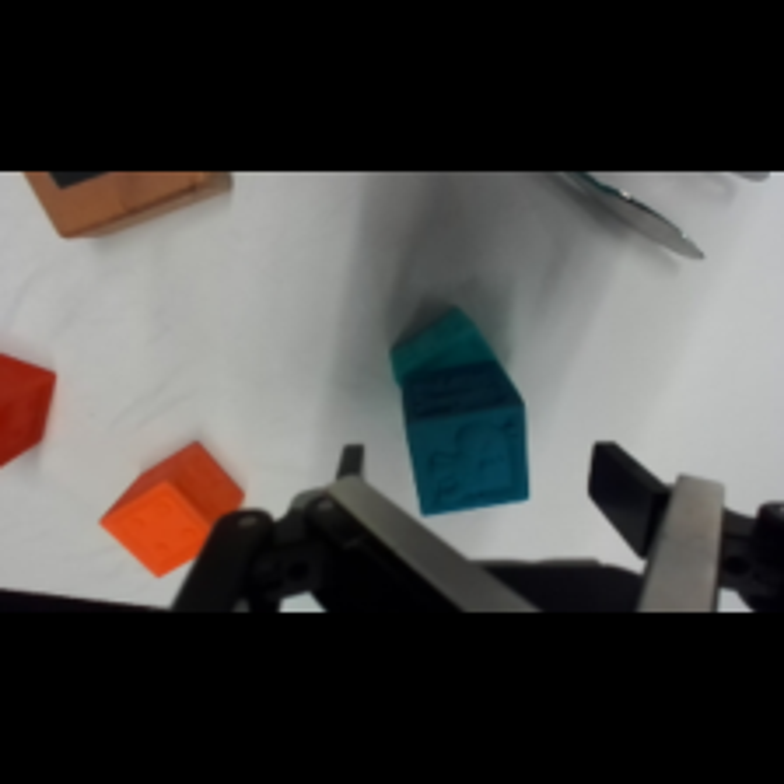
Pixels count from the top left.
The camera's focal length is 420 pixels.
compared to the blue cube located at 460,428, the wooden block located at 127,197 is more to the left in this shot.
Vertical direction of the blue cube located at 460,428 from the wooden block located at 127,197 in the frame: down
